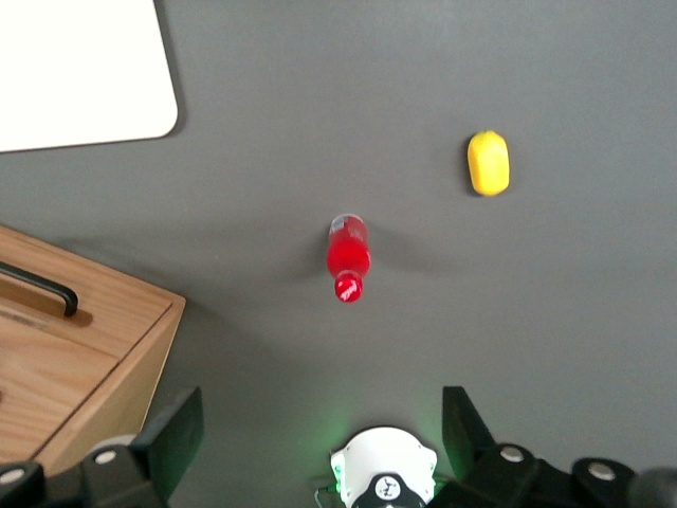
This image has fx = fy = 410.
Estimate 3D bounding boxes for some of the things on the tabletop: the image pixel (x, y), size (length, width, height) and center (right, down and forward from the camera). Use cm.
red bottle: [348, 255], [4.6, 4.1, 18.7], [1.2, -0.8, 49.0] cm

